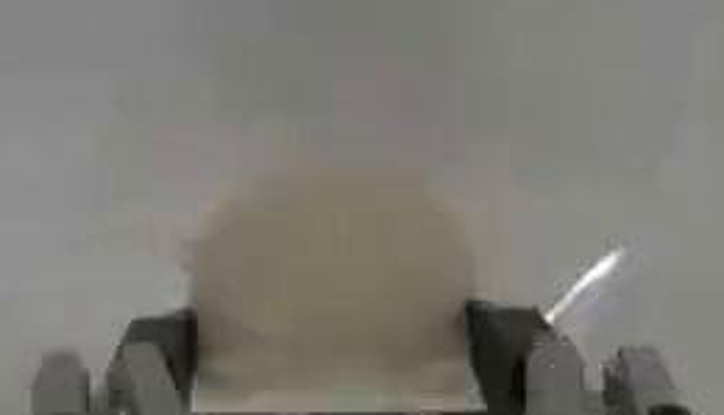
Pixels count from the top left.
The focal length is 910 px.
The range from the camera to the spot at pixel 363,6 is 0.27m.
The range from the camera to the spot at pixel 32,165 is 0.25m.
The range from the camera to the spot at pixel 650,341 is 0.34m.
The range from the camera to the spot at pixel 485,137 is 0.30m.
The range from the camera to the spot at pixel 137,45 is 0.25m.
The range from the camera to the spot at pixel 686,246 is 0.34m.
